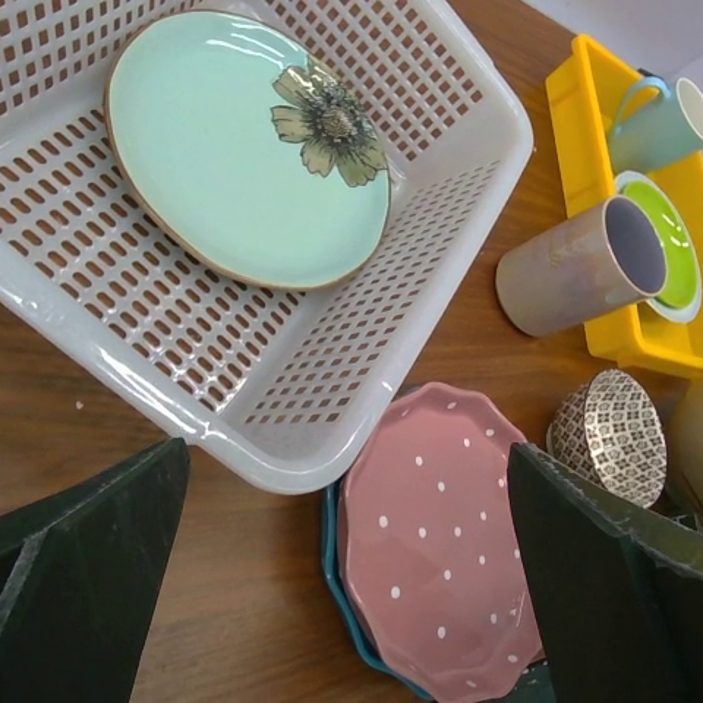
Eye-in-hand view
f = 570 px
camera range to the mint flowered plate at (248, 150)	38.4 centimeters
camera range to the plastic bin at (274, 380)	34.3 centimeters
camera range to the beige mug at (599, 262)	42.6 centimeters
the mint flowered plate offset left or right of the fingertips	7.7 centimeters to the left
